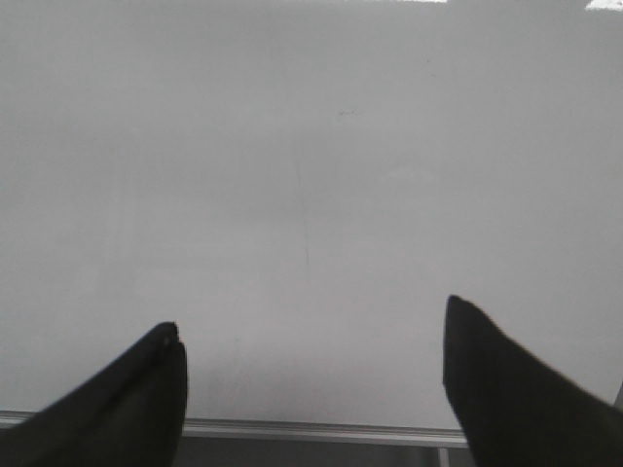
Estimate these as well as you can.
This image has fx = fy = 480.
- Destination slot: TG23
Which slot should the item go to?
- Slot TG23
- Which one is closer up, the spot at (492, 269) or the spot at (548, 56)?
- The spot at (548, 56).
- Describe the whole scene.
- A plain, pale grey flat surface with a few faint marks fills most of the view. A thin edge or rail runs across near the bottom, with a darker area below it. Two dark, out-of-focus gripper fingers reach in from the lower corners, and nothing is held between them.
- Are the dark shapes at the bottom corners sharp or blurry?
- Blurry
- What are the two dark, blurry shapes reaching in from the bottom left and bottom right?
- Gripper fingers
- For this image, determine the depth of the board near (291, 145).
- 29.0 centimetres.
